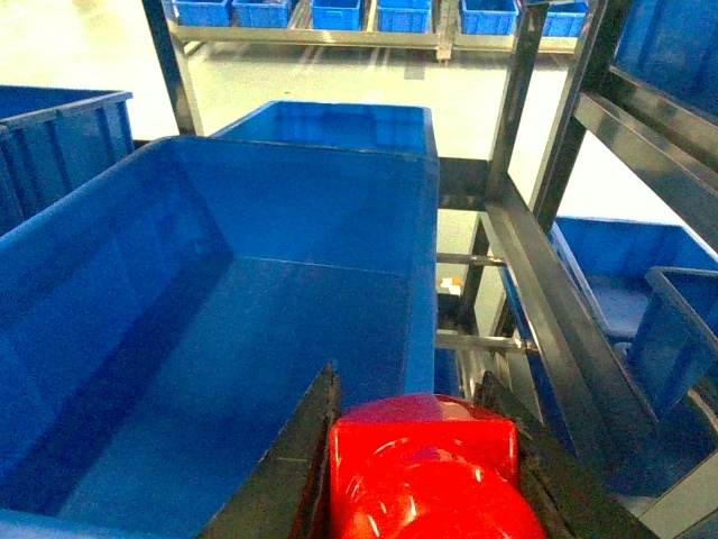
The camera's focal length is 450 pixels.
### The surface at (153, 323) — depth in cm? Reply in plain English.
The surface at (153, 323) sits about 50.4 cm away.

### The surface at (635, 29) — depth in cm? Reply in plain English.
The surface at (635, 29) sits about 77.0 cm away.

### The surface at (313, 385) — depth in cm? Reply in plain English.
The surface at (313, 385) sits about 8.3 cm away.

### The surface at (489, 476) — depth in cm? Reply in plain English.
The surface at (489, 476) sits about 6.7 cm away.

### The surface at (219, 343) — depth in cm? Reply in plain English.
The surface at (219, 343) sits about 48.7 cm away.

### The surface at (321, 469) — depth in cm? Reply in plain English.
The surface at (321, 469) sits about 7.6 cm away.

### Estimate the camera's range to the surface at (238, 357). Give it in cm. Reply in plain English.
The surface at (238, 357) sits about 47.2 cm away.

